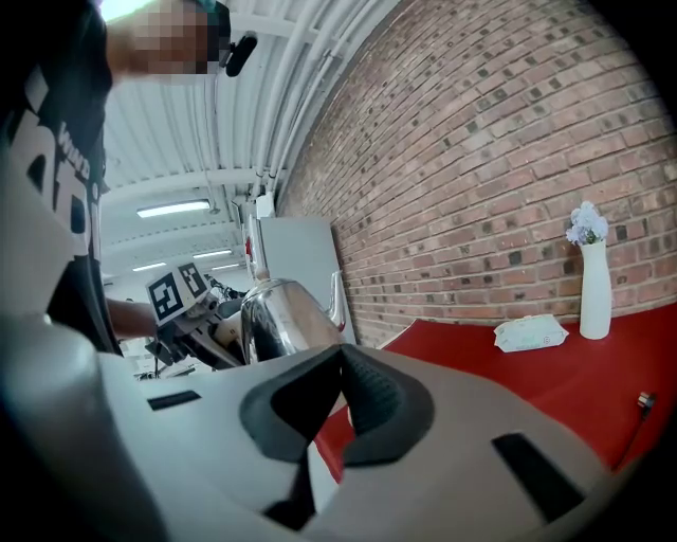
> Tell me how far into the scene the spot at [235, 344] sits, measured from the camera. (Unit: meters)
about 0.212 meters
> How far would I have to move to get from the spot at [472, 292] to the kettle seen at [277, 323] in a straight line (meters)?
about 0.653 meters
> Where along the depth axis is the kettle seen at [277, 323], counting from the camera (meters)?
about 0.176 meters
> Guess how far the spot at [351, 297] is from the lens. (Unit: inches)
about 47.2 inches
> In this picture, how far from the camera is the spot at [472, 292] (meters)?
about 0.495 meters
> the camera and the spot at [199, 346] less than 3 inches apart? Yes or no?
no
